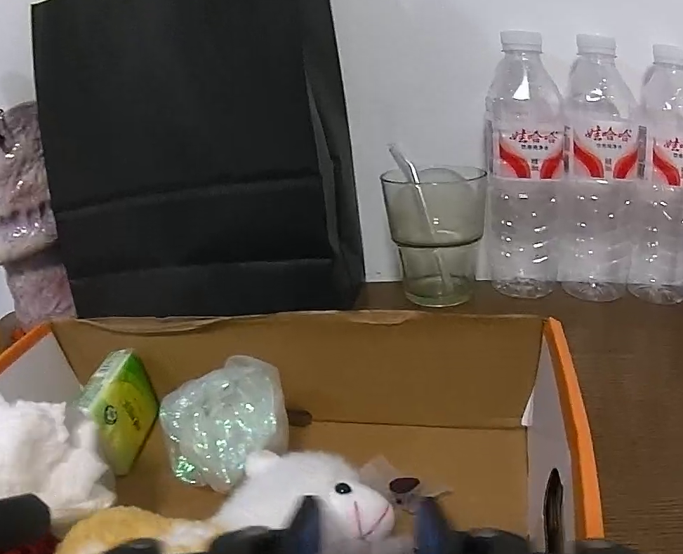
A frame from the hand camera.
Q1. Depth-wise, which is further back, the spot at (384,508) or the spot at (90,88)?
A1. spot at (90,88)

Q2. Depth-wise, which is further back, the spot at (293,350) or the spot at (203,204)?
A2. spot at (203,204)

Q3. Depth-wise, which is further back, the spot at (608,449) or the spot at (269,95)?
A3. spot at (269,95)

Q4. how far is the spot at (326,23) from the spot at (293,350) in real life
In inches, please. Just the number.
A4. 10.6

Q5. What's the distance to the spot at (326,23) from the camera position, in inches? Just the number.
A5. 15.3

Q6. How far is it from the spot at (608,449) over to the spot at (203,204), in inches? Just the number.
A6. 12.8

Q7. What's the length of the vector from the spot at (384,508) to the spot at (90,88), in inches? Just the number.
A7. 15.2

